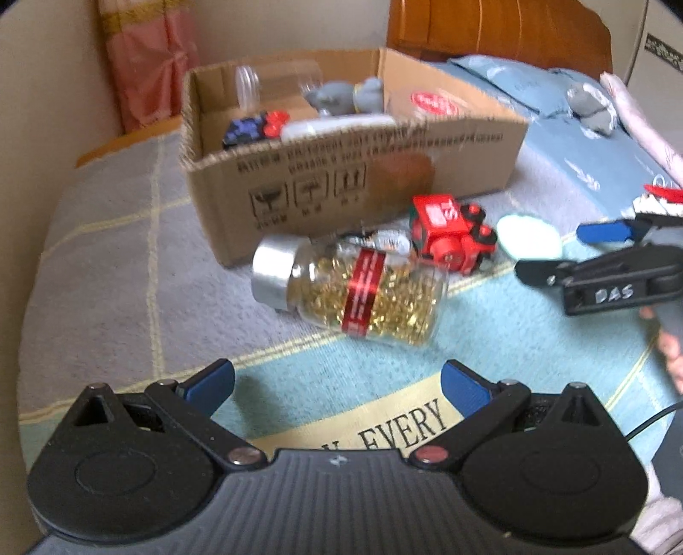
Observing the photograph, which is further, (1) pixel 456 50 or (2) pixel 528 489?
(1) pixel 456 50

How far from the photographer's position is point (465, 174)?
214 mm

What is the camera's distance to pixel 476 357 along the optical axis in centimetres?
16.5

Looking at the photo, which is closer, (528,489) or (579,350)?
(528,489)

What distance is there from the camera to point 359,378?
0.157 meters

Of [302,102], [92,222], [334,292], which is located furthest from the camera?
[302,102]

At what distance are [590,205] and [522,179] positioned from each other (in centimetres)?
9.7

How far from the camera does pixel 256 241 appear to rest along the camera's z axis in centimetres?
18.1

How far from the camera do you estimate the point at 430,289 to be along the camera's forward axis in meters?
0.145

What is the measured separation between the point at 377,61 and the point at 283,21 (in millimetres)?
796

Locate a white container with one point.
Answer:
[324,126]

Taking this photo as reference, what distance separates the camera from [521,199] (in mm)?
255

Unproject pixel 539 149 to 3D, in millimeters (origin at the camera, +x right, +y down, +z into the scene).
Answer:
(460, -314, 571)

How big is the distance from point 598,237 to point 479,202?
0.119 m

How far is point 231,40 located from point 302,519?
46.72 inches

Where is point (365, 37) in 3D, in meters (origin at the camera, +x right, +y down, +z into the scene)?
(0.104, -0.950, 0.938)

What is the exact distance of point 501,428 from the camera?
71mm

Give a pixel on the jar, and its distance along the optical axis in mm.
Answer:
(354,286), 140 mm

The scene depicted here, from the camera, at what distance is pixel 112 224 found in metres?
0.212
